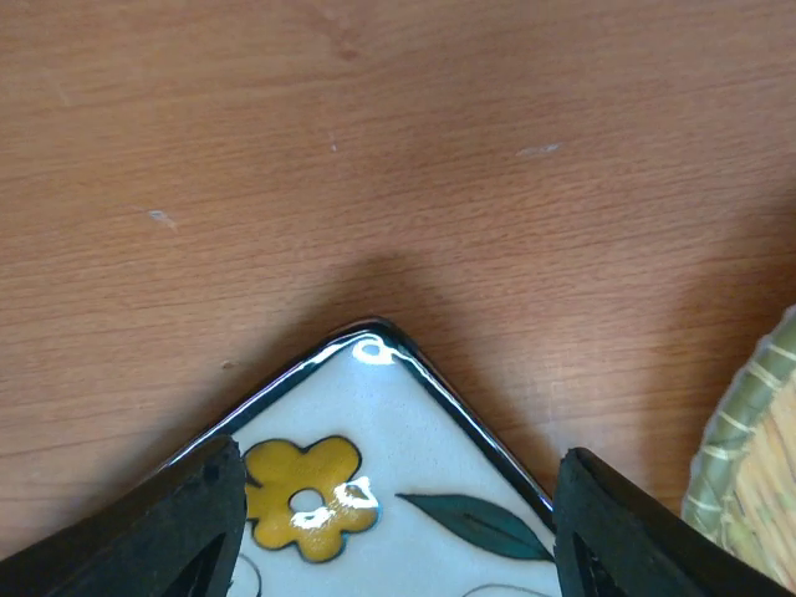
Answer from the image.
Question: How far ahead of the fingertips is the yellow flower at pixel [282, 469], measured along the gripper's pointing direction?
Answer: 2.9 centimeters

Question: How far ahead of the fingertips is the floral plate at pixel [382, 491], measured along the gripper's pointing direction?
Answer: 2.8 centimeters

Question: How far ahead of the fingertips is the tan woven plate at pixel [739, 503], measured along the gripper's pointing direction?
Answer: 1.7 centimeters

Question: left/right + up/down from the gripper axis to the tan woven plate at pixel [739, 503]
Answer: 8.7 centimeters to the right, 3.2 centimeters down

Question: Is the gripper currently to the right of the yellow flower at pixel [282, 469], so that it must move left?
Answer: yes

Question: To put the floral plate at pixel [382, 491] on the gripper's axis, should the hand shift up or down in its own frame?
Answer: down

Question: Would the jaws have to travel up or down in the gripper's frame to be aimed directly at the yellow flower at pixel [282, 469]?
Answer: down

